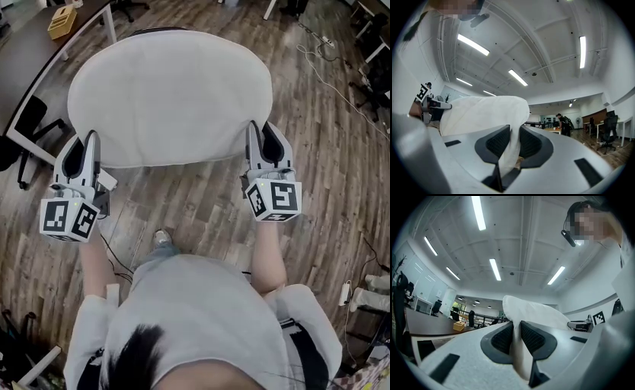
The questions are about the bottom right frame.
Operator: Depth of the spot at (491, 277) minus depth of the spot at (485, 269) in metres?
Robot: 0.61 m.
Operator: Compute the depth of the spot at (481, 255) in camera coordinates. Give it in metres.
Robot: 2.44 m.
Operator: Where along the depth axis is the spot at (478, 258), counting from the camera in metres?
Robot: 2.58 m.
Operator: Okay, the spot at (517, 264) versus the spot at (523, 254): which one's closer to the camera?
Robot: The spot at (523, 254).
